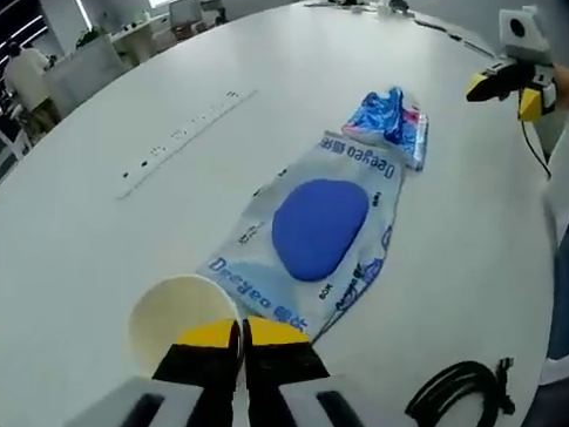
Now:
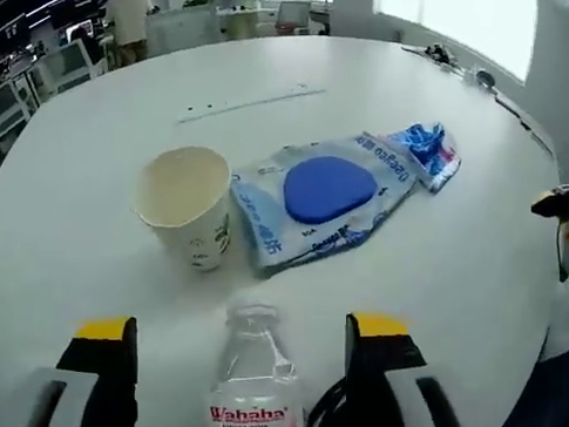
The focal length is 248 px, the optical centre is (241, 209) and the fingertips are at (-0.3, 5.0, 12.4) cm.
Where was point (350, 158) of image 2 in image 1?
[327, 175]
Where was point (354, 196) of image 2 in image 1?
[352, 222]
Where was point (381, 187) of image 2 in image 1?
[373, 194]
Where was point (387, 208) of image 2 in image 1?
[389, 220]
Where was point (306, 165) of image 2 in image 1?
[287, 206]
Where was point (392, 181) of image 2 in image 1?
[380, 181]
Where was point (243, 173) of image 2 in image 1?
[225, 251]
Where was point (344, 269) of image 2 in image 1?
[376, 313]
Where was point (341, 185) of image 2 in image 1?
[334, 214]
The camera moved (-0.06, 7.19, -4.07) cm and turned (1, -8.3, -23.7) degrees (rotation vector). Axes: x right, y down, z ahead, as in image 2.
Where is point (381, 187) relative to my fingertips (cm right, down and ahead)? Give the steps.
Match in image 1: (373, 194)
Lens distortion: too large to triangulate
Estimated depth ≈ 23.8 cm
Right of the camera ≈ 15.3 cm
Down from the camera ≈ -2.4 cm
From the fingertips = (right, down, depth) - fingertips = (15.3, -2.4, 23.8) - (-0.3, 5.0, 12.4) = (15.6, -7.4, 11.4) cm
Is that point where the fingertips would close? no
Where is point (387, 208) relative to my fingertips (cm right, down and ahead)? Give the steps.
Match in image 1: (389, 220)
Lens distortion: too large to triangulate
Estimated depth ≈ 21.4 cm
Right of the camera ≈ 14.4 cm
Down from the camera ≈ -0.1 cm
From the fingertips = (right, down, depth) - fingertips = (14.4, -0.1, 21.4) - (-0.3, 5.0, 12.4) = (14.7, -5.1, 9.0) cm
Is that point where the fingertips would close? no
